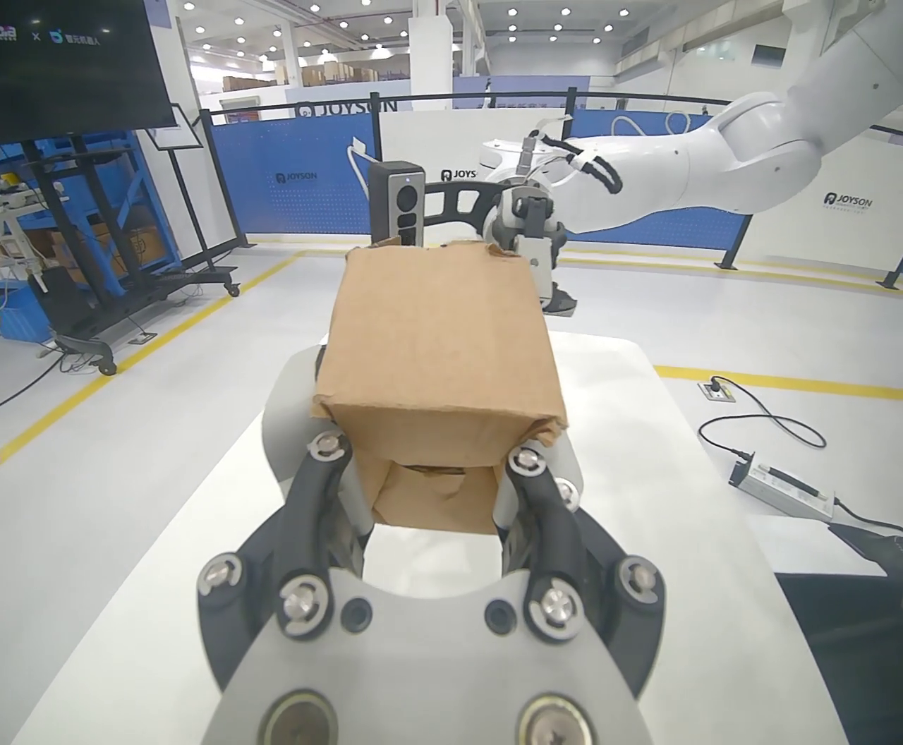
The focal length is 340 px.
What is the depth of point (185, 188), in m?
2.456
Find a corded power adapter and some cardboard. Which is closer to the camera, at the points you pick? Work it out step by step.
Corded power adapter: at (753, 477), depth ≈ 99.5 cm
Cardboard: at (437, 371), depth ≈ 9.0 cm
Depths: 9.0 < 99.5
Answer: cardboard
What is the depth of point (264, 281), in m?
2.545
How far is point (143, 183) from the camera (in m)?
2.262
